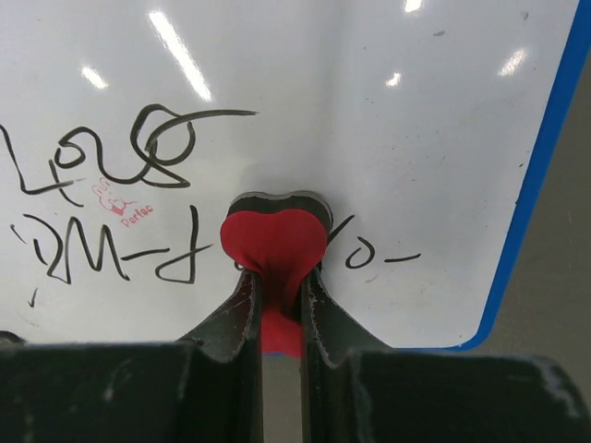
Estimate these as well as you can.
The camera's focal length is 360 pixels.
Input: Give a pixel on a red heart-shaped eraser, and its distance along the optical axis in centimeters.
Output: 275,247, 13 centimeters
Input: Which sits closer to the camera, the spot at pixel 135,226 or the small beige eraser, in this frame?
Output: This image doesn't seem to have a small beige eraser in it.
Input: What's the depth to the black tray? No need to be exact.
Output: I can't answer that: there isn't a black tray in the photo.
